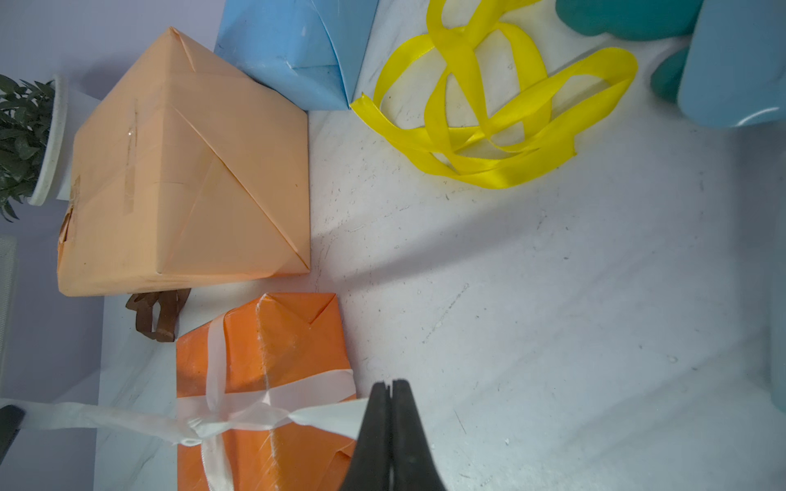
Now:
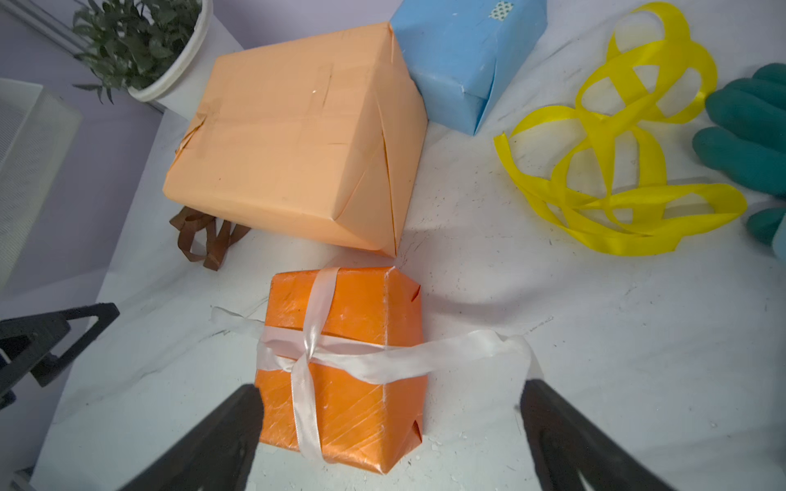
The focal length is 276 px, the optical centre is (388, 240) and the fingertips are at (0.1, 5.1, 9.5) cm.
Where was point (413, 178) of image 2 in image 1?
[304, 180]
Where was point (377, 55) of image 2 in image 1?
[167, 69]
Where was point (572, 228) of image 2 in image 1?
[462, 172]
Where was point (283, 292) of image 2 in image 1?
[184, 356]
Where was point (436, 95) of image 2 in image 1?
[280, 83]
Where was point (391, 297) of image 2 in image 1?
[268, 329]
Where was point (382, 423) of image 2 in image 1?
[275, 483]
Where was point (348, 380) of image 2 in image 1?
[254, 434]
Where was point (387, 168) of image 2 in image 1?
[241, 185]
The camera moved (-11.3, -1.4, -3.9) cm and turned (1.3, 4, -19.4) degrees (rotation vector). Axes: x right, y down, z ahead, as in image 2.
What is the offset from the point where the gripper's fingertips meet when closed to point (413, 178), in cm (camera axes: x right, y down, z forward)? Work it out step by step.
In image 1: (304, 180)
Lens distortion: small
Corrected for the turn = (304, 180) rotated by (-1.3, -4, 19.4) degrees = (308, 157)
Disparity in x = 308 - 413 = -105 px
Pixels from centre = 308 - 388 = -80 px
Depth = (focal length * move right - pixels from centre * move ahead) / disparity = (276 * (-11.3) - (-80) * (-3.9)) / (-105) = (-3118.8 - 312) / (-105) = -3430.8 / (-105) = 32.7 cm
Right of the camera: about 3.0 cm
Down from the camera: about -6.8 cm
From the fingertips = (right, down, depth) - fingertips = (3.0, -6.8, 32.7) - (0.1, 5.1, 9.5) = (2.9, -11.9, 23.2) cm
Between the fingers? no
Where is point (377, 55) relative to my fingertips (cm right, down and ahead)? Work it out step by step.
In image 1: (167, 69)
Lens distortion: small
Corrected for the turn = (167, 69) rotated by (-1.3, -4, 19.4) degrees = (211, 0)
Disparity in x = 211 - 377 = -166 px
Pixels from centre = 211 - 388 = -177 px
Depth = (focal length * move right - pixels from centre * move ahead) / disparity = (276 * (-11.3) - (-177) * (-3.9)) / (-166) = (-3118.8 - 690.3) / (-166) = -3809.1 / (-166) = 22.9 cm
Right of the camera: about -0.9 cm
Down from the camera: about -14.3 cm
From the fingertips = (right, down, depth) - fingertips = (-0.9, -14.3, 22.9) - (0.1, 5.1, 9.5) = (-1.0, -19.4, 13.4) cm
Between the fingers? no
